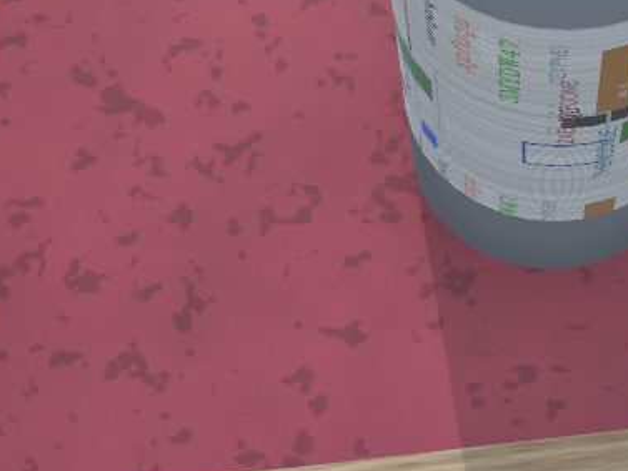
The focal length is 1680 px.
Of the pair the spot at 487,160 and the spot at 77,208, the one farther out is the spot at 77,208.
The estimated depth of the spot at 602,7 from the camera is 36cm.
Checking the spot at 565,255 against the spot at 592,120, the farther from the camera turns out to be the spot at 565,255.
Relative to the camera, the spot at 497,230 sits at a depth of 49cm.
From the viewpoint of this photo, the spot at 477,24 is 38cm away.
